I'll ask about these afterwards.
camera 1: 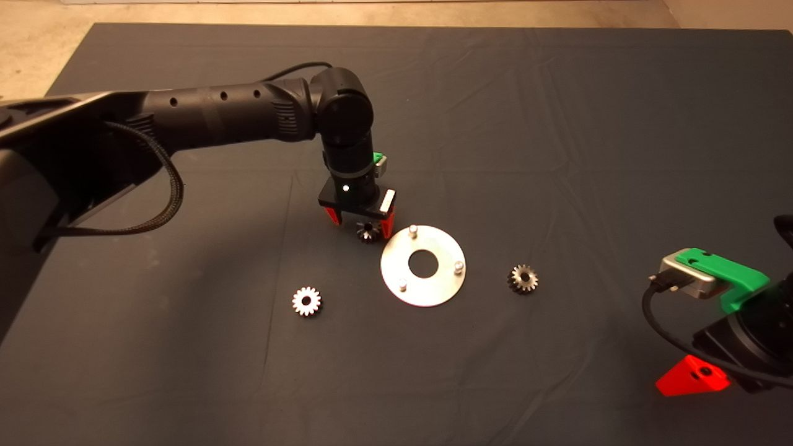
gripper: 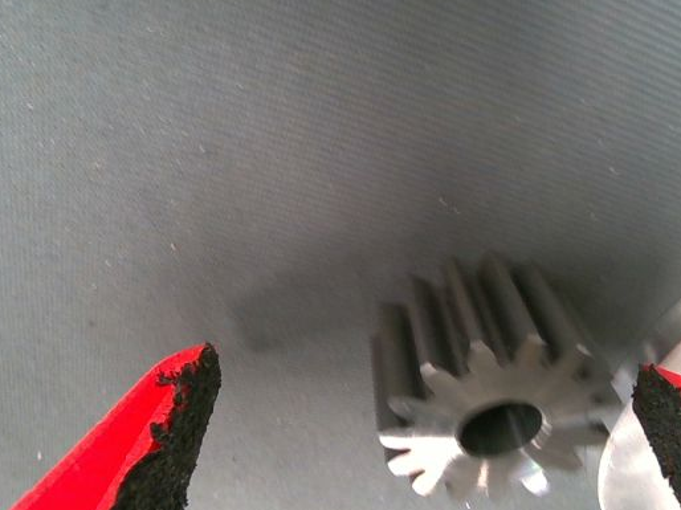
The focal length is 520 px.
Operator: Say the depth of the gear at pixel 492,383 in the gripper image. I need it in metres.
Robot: The camera's distance to the gear at pixel 492,383 in the gripper image comes out to 0.079 meters.
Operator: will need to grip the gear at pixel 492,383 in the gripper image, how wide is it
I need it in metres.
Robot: For the gear at pixel 492,383 in the gripper image, the width is 0.038 meters.
